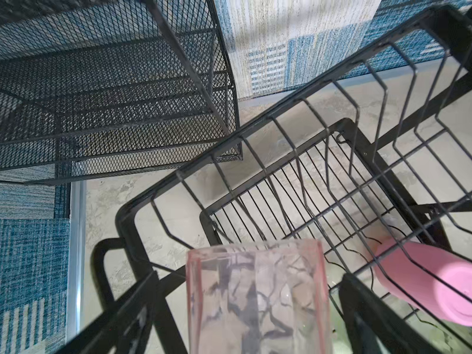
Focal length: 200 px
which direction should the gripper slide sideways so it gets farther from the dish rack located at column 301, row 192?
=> Left.
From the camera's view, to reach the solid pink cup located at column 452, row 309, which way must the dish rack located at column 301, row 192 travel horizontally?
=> Right.
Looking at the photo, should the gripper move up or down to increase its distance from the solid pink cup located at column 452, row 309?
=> Up.
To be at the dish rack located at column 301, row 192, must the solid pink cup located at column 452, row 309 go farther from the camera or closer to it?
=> Farther.
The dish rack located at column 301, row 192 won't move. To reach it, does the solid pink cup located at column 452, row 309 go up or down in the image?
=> Up.
